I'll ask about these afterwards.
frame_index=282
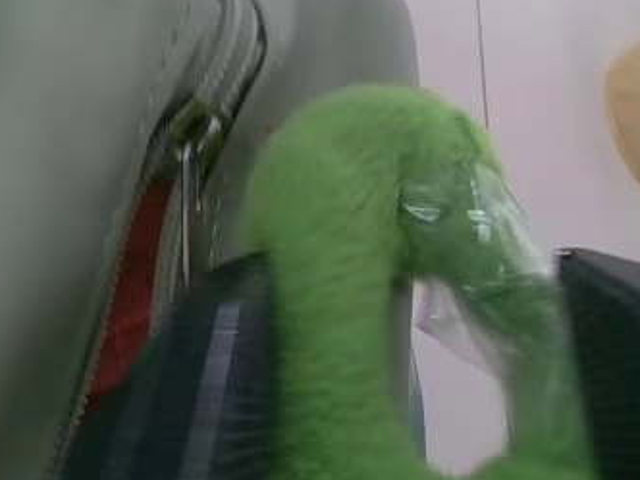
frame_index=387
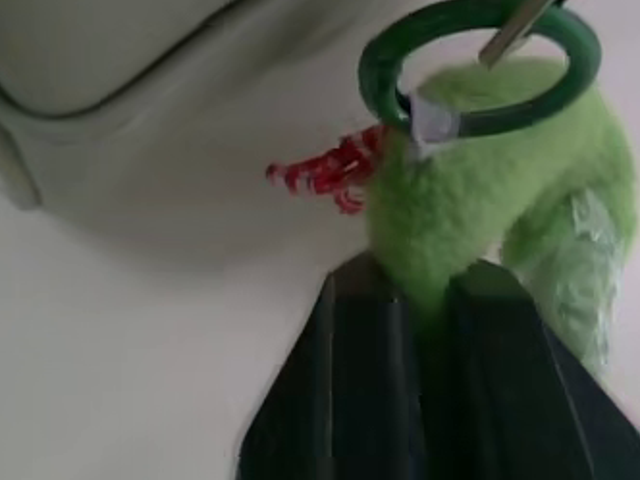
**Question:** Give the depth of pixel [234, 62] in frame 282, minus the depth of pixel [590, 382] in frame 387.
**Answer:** 5.3 cm

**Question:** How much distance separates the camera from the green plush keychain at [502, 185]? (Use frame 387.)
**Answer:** 8.6 cm

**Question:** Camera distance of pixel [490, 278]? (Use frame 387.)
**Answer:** 7.9 cm

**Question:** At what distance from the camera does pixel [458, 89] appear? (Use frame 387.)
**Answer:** 8.8 cm

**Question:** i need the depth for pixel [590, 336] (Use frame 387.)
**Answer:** 9.3 cm

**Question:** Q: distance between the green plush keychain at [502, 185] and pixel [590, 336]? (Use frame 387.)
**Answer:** 2.4 cm

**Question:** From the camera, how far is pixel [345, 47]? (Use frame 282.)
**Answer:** 13.8 cm

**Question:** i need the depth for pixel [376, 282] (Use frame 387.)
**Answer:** 7.7 cm

